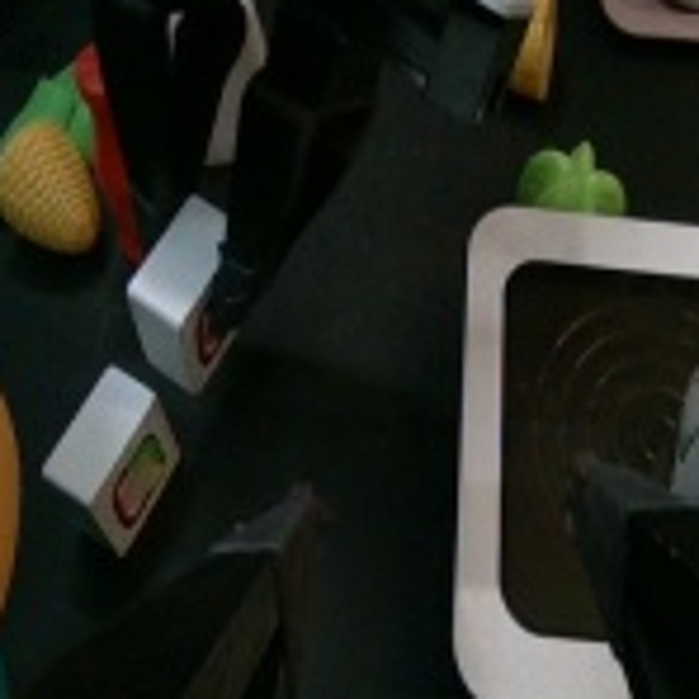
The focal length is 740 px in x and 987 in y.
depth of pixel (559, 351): 11 inches.
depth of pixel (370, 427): 12 inches.
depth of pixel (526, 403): 11 inches.
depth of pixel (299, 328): 13 inches.
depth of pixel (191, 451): 12 inches.
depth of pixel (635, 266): 12 inches.
